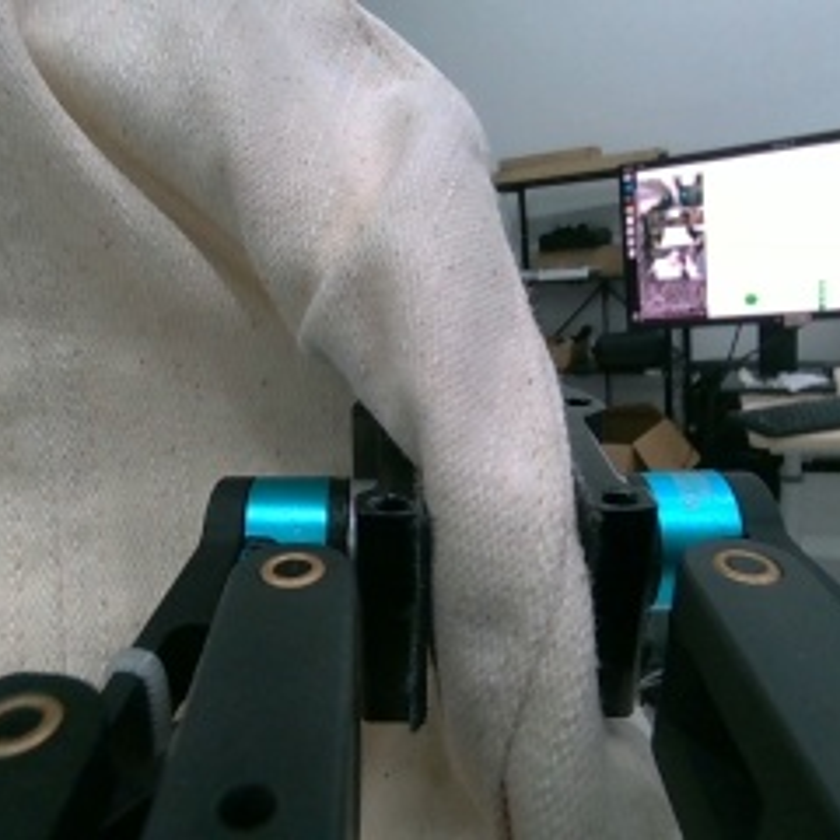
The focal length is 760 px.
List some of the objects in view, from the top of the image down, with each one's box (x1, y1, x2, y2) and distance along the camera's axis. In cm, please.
1. cardboard box: [536, 245, 623, 276], 309.1 cm
2. cardboard box: [595, 406, 700, 476], 275.4 cm

